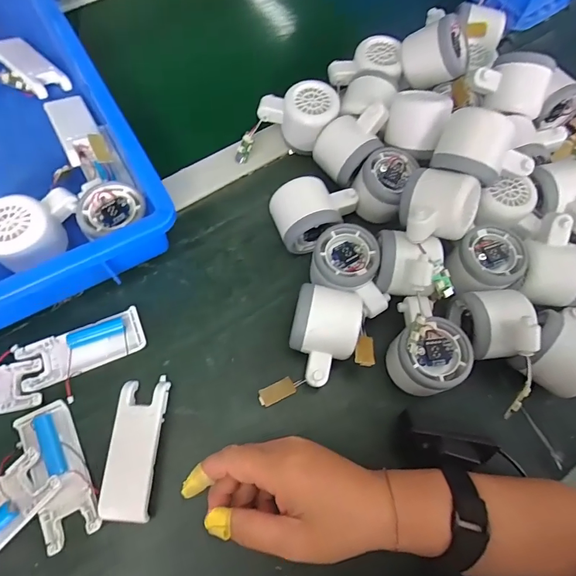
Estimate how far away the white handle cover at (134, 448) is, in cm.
32.7
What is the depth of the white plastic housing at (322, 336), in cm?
34.8
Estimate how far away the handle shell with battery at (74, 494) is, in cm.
31.9
